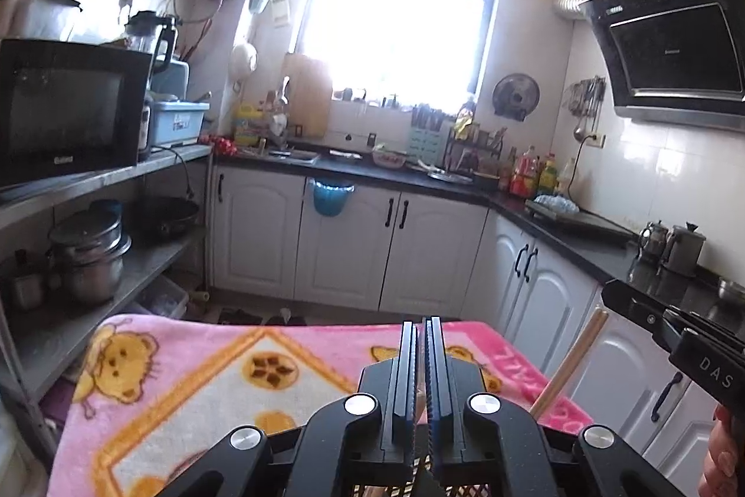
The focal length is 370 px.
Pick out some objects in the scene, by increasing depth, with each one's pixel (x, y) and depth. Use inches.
stainless steel kettle: [683, 249], 39.3 in
stainless steel kettle: [653, 241], 42.8 in
blue plastic container: [330, 200], 56.5 in
wooden cutting board: [309, 91], 72.3 in

